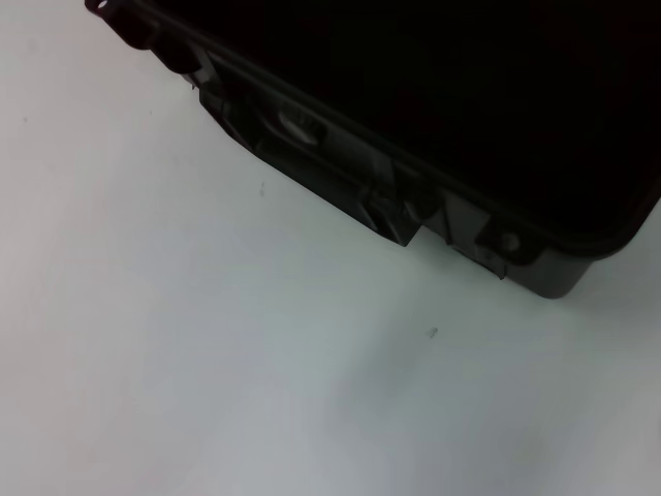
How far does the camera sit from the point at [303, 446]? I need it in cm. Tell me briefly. It's 30 centimeters away.
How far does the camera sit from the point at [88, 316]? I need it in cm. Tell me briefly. It's 34 centimeters away.
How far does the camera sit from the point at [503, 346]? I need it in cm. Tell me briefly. It's 29 centimeters away.
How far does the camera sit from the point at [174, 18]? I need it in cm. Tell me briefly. It's 27 centimeters away.
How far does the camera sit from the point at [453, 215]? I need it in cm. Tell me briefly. It's 25 centimeters away.
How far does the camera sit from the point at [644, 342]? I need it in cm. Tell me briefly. It's 28 centimeters away.
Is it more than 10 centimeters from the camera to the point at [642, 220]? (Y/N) Y
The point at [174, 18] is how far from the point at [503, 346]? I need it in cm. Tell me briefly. About 20 centimeters apart.
